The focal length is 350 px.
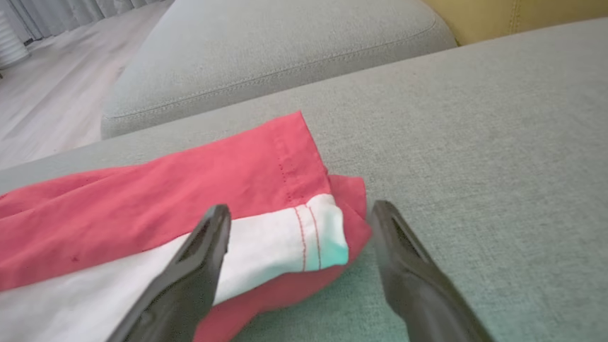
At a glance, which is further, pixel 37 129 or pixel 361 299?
pixel 37 129

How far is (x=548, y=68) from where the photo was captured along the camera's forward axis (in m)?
0.263

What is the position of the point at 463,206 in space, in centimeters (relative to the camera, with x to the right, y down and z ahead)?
(7.8, 1.8, 17.3)

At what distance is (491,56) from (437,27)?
22.8 centimetres

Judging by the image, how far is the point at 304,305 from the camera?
0.488 ft

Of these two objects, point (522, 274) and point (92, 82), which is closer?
point (522, 274)

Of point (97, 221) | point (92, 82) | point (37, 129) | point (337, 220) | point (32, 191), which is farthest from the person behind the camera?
point (92, 82)

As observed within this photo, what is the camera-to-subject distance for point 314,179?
0.150 meters

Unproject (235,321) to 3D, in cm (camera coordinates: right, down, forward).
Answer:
(-2.6, 5.7, 12.8)

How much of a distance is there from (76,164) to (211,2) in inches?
22.47

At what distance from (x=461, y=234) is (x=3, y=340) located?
19.9 cm

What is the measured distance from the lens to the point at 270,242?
0.128m

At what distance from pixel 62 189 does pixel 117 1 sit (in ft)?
12.419

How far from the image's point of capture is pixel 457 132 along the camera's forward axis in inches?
8.67

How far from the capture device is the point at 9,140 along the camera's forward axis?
4.860 feet

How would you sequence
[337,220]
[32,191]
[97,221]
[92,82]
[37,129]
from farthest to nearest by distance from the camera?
1. [92,82]
2. [37,129]
3. [32,191]
4. [97,221]
5. [337,220]

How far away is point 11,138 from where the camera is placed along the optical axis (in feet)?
4.878

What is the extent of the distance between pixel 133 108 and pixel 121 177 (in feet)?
1.225

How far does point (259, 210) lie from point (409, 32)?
43.8cm

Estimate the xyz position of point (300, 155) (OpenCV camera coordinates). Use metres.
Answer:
(-0.001, -0.007, 0.159)

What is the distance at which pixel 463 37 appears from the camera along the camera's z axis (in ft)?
1.732

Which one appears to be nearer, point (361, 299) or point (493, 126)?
point (361, 299)

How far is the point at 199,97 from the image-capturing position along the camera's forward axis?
49.7 centimetres
